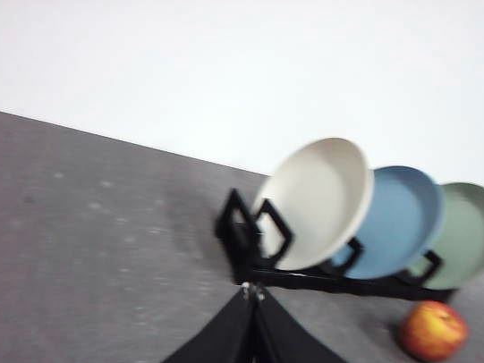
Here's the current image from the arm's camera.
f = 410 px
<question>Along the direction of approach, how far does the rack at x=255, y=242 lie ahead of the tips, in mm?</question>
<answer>340</answer>
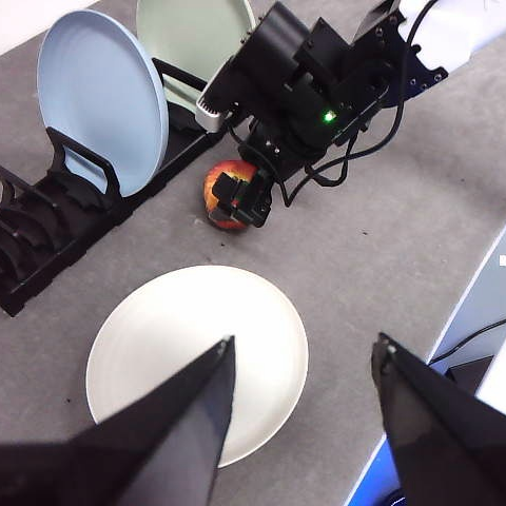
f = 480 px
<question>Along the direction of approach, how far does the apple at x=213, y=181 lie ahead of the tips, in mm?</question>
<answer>413</answer>
